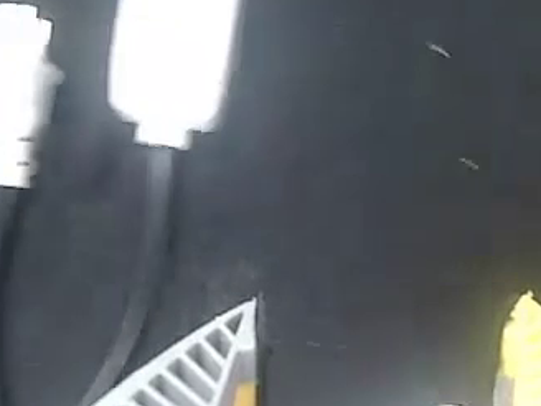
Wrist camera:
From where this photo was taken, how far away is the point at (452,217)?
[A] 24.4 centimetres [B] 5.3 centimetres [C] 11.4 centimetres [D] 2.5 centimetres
A
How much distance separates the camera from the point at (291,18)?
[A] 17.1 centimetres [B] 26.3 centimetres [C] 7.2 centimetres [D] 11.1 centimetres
B
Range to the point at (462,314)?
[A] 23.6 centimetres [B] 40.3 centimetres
A
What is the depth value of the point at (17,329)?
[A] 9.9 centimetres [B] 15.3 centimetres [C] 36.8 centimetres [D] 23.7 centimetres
D
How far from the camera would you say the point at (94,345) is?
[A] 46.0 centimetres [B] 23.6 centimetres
B
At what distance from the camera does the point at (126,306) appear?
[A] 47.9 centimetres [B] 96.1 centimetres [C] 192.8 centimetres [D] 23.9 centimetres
D
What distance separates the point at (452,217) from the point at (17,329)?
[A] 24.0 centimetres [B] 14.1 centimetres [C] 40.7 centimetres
B
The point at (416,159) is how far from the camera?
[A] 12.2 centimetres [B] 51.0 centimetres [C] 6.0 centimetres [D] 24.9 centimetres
D
